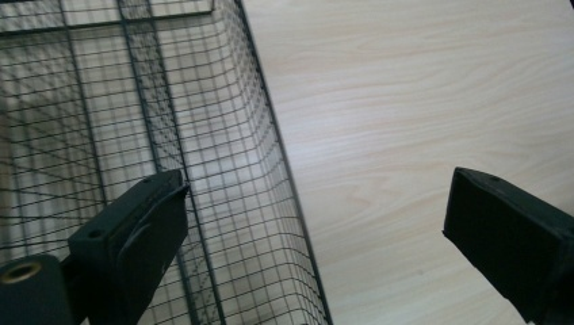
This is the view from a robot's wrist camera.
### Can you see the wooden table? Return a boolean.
true

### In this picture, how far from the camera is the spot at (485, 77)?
387 mm

